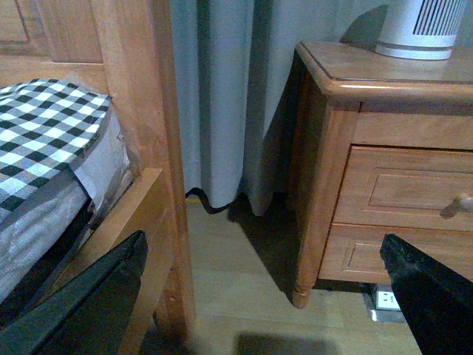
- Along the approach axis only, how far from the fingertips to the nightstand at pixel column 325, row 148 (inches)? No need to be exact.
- 12in
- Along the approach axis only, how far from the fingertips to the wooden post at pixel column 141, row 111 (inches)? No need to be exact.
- 10in
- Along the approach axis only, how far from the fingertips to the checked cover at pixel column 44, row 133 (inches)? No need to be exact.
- 6in
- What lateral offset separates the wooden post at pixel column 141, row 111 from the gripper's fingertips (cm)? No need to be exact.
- Left by 11cm
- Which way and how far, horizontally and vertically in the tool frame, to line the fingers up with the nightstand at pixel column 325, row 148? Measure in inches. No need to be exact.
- Right by 5in and down by 4in
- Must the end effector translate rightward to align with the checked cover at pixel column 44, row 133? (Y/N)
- N
